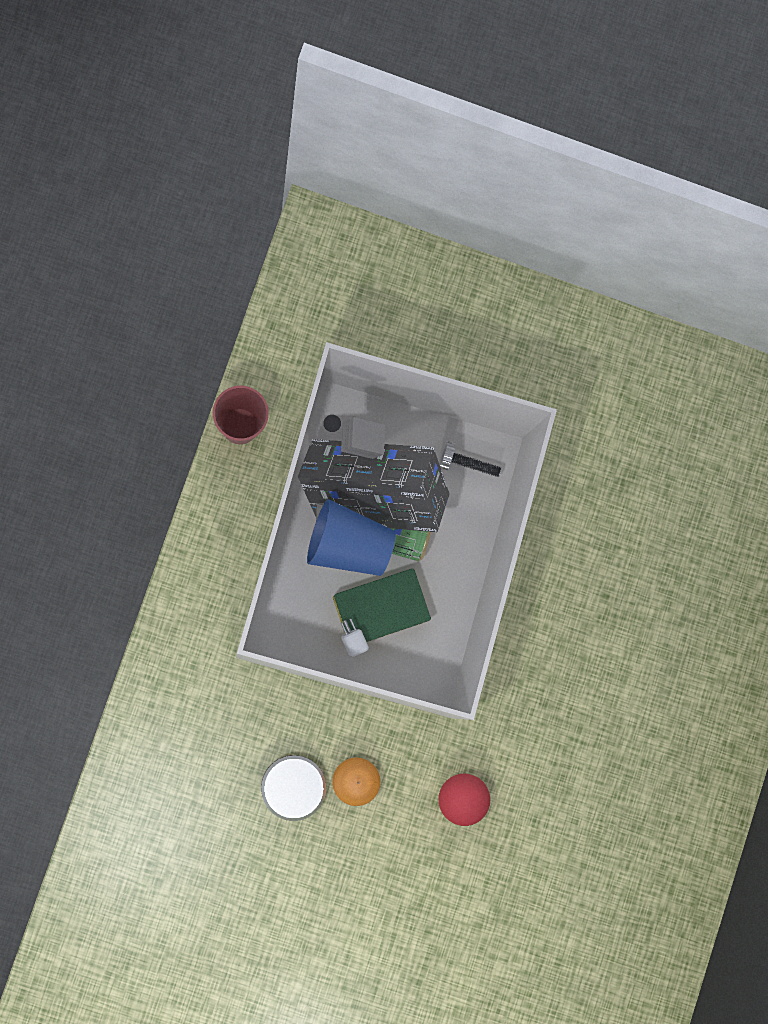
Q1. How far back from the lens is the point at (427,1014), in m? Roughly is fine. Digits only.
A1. 2.3

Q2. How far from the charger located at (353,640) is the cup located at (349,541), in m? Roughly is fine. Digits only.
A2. 0.2

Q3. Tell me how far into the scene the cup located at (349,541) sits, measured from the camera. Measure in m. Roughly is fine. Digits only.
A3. 2.2

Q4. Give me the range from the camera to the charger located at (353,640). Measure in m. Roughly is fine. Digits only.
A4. 2.3

